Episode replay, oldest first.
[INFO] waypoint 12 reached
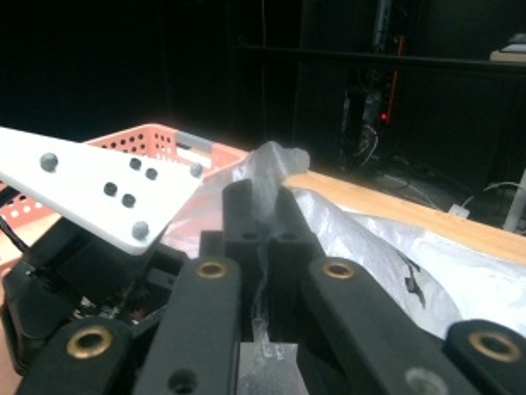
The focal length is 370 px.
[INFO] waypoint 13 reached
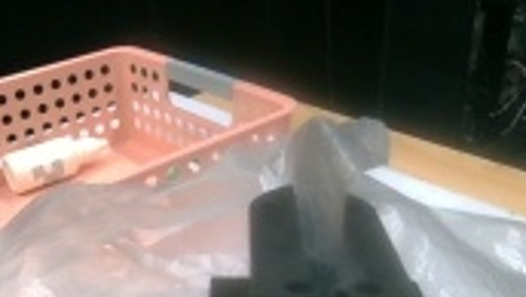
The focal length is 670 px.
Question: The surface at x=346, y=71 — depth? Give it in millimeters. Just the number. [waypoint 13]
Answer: 1548

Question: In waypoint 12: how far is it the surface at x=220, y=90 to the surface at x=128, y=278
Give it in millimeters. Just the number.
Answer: 1387

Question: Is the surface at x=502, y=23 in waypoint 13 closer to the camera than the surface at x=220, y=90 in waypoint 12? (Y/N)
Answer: N

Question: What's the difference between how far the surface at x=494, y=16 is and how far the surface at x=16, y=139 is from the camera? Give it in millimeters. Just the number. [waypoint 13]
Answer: 1369

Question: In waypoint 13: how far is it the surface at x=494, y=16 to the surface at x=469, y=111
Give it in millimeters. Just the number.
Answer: 272

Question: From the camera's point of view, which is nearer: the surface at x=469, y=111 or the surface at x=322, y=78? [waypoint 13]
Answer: surface at x=322, y=78

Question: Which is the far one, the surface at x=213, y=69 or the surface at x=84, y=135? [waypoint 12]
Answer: surface at x=213, y=69

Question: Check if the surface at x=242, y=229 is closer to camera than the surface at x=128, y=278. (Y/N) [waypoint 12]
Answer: Y

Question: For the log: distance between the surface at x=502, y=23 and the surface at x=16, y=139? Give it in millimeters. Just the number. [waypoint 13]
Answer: 1651

